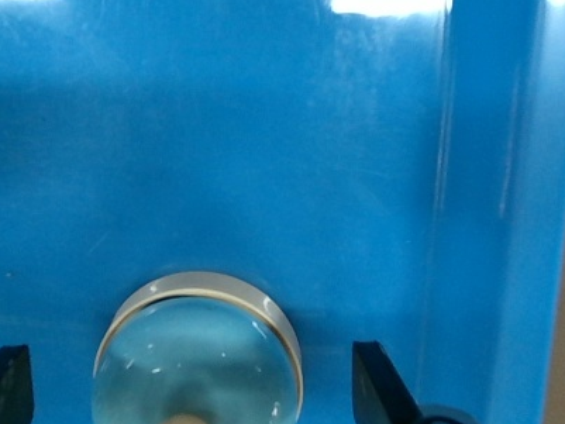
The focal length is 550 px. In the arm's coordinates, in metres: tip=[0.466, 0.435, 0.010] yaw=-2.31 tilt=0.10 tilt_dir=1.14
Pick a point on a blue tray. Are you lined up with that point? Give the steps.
Blue tray: pixel (272, 50)
Where the gripper would land: (191, 352)
Gap right in the picture ~ 0.024 m
Gap up in the picture ~ 0.089 m
Picture right, in the arm's axes = (cos(yaw), sin(yaw)) = (cos(-2.31), sin(-2.31)) = (-0.674, -0.739)
Picture up, in the arm's axes = (-sin(yaw), cos(yaw)) = (0.739, -0.674)
Move = gap right * picture right + gap up * picture up = 0.024 * (-0.674, -0.739) + 0.089 * (0.739, -0.674) = (0.050, -0.078) m
Goal = tip + move = (0.466, 0.435) + (0.050, -0.078) = (0.516, 0.357) m
Distance to move = sqrt(0.050**2 + (-0.078)**2) = 0.093 m
Lined up (within 0.02 m)? 0.093 >= 0.02, so no
